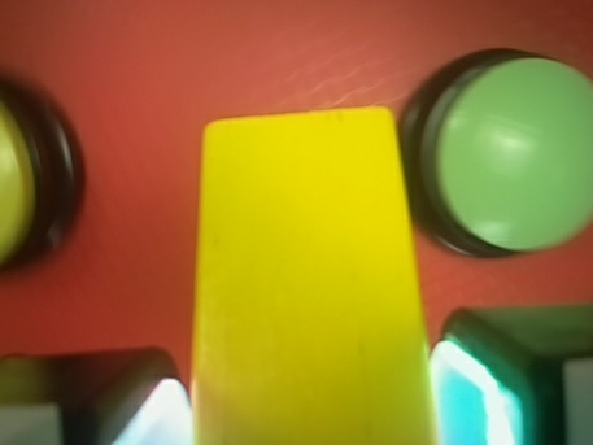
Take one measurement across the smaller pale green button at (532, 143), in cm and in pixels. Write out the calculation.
Actual span: about 6.9 cm
Endpoints: (485, 239), (571, 68)
Span in pixels = sqrt((571 - 485)^2 + (239 - 68)^2) = 191 px
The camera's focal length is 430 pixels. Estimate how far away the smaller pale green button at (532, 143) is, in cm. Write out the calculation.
Depth = focal length * actual span / span in pixels = 430 * 6.9 / 191 = 15.5 cm
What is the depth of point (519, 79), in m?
0.147
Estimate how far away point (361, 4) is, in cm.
17.5
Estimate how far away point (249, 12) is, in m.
0.173
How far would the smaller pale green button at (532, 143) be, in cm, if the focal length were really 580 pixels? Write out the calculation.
Depth = focal length * actual span / span in pixels = 580 * 6.9 / 191 = 21.0 cm
